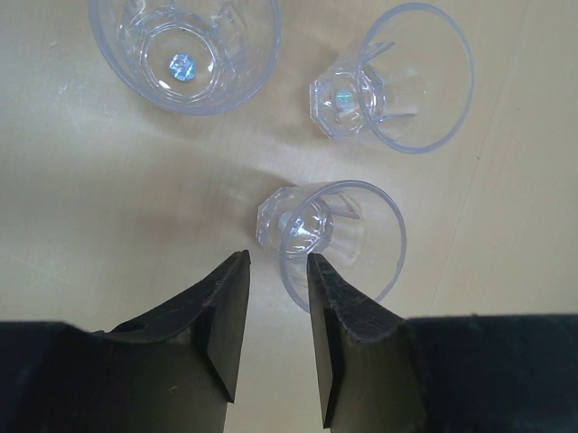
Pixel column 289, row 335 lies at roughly twenty-three centimetres from the camera.
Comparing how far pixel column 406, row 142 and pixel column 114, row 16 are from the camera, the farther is pixel column 406, row 142.
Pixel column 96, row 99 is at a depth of seventeen centimetres.
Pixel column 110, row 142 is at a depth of eighteen centimetres.
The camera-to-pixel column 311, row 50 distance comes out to twenty-one centimetres.
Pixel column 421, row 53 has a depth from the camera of twenty-three centimetres.
